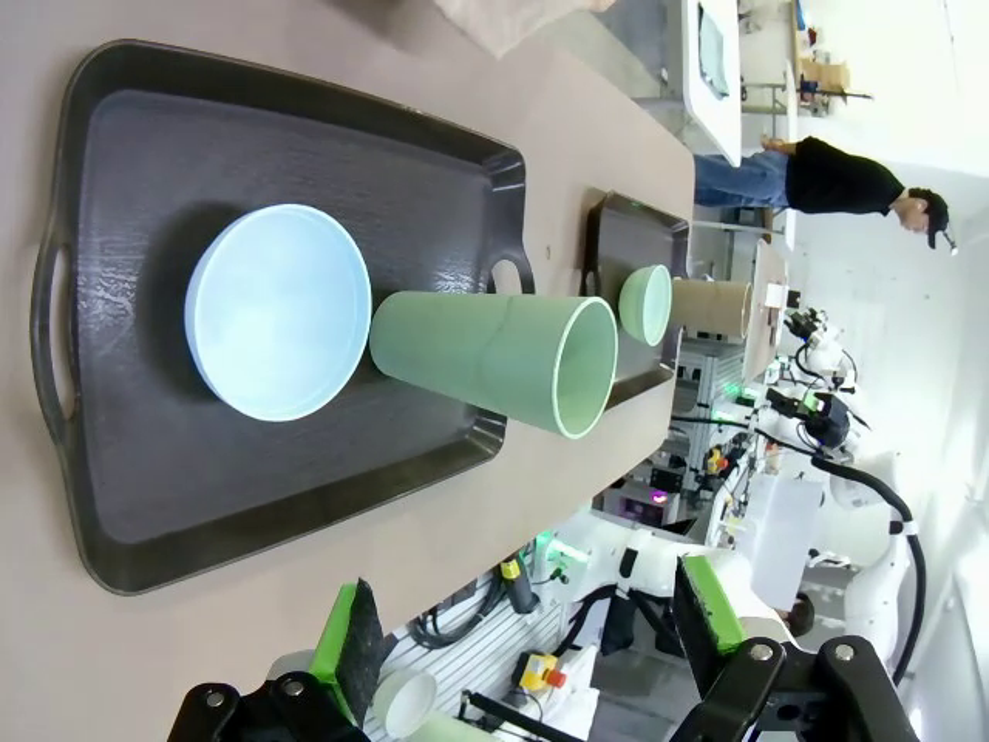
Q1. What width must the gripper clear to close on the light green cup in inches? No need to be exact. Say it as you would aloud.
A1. Three inches

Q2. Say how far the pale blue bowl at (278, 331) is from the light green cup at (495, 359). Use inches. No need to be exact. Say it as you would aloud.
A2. Five inches

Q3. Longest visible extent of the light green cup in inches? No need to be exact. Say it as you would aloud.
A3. Seven inches

